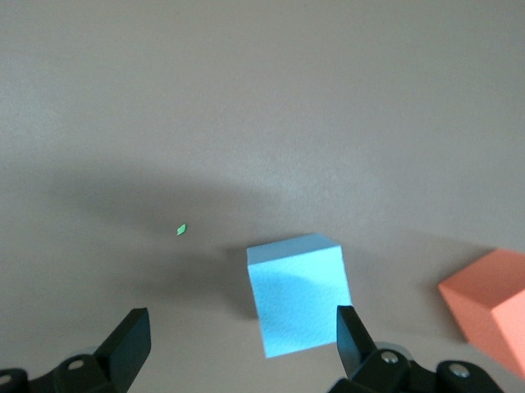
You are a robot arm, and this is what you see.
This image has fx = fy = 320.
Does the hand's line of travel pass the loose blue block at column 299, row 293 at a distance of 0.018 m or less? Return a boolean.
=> False
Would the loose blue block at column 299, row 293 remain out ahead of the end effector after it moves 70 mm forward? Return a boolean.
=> False
